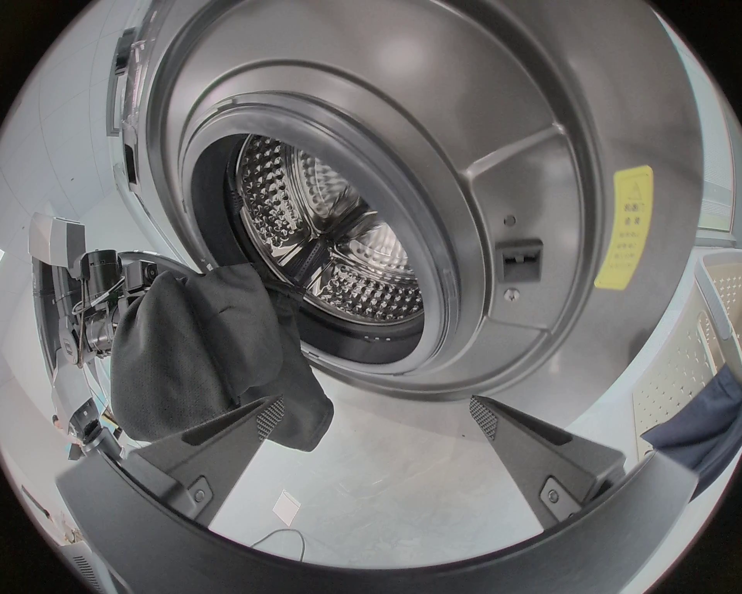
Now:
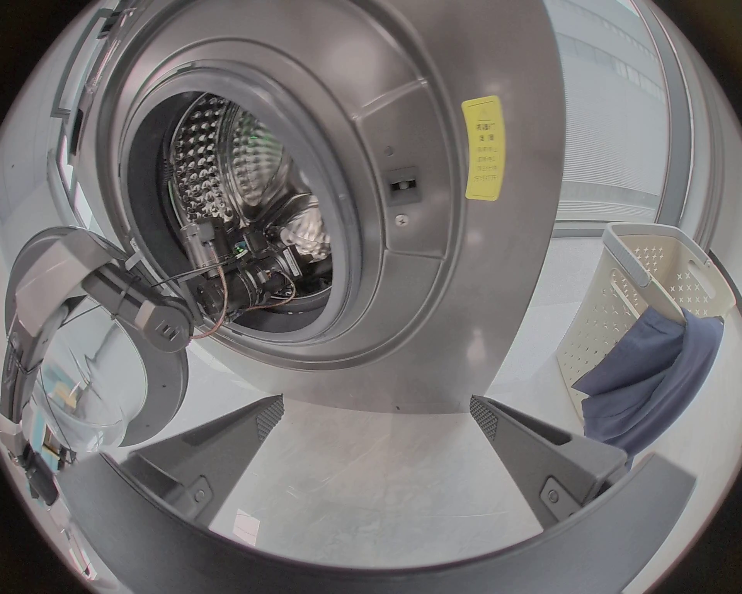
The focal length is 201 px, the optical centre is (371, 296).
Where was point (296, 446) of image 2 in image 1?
[356, 453]
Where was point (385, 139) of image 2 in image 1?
[505, 204]
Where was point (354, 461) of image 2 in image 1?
[410, 477]
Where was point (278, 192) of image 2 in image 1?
[351, 206]
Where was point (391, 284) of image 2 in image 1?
[485, 347]
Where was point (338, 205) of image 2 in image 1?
[438, 275]
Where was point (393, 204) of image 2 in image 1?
[505, 279]
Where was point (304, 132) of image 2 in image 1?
[396, 190]
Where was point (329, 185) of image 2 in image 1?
[428, 253]
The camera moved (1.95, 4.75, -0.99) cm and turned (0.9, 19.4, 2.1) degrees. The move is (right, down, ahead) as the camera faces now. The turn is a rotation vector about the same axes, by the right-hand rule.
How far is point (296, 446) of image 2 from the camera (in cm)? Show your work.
Same point in image 1: (356, 453)
Lens distortion: too large to triangulate
Estimated depth: about 41.4 cm
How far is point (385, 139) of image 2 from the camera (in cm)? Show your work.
Same point in image 1: (505, 204)
Lens distortion: too large to triangulate
Estimated depth: about 9.1 cm
